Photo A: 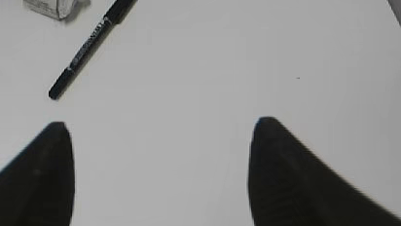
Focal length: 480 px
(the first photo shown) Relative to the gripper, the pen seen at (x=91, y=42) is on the left.
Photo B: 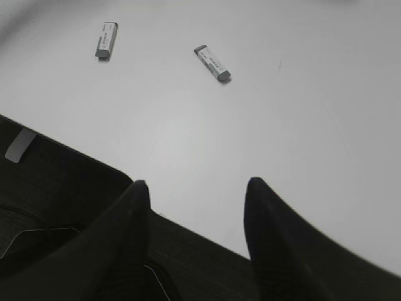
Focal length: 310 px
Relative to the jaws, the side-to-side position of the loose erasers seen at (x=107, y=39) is 4.4 inches to the left.
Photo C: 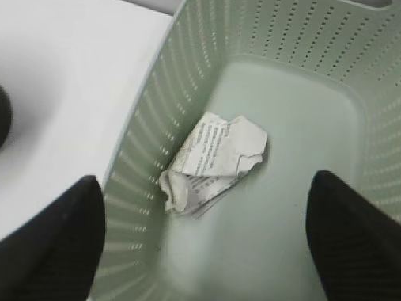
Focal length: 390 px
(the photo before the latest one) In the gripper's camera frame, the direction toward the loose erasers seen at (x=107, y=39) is up.
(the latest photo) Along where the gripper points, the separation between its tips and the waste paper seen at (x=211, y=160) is 4.7 inches.
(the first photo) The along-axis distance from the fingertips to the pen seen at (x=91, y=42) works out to 11.4 inches.
